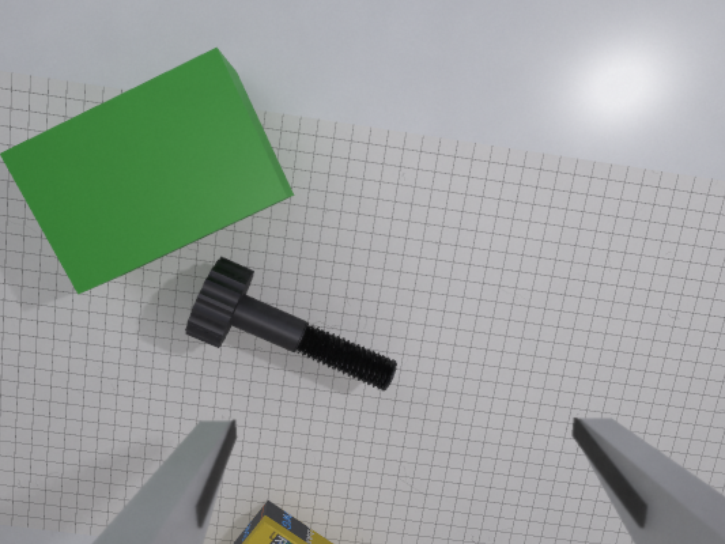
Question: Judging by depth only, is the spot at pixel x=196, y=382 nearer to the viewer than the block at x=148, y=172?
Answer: no

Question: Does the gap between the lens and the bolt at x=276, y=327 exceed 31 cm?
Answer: no

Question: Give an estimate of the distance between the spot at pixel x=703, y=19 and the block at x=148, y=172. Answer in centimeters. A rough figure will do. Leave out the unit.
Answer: 25

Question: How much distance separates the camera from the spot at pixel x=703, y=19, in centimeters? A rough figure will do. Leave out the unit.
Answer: 25

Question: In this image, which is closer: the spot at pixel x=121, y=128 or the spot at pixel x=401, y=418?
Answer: spot at pixel x=121, y=128

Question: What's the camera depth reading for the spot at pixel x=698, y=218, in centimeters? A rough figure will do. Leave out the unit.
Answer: 27

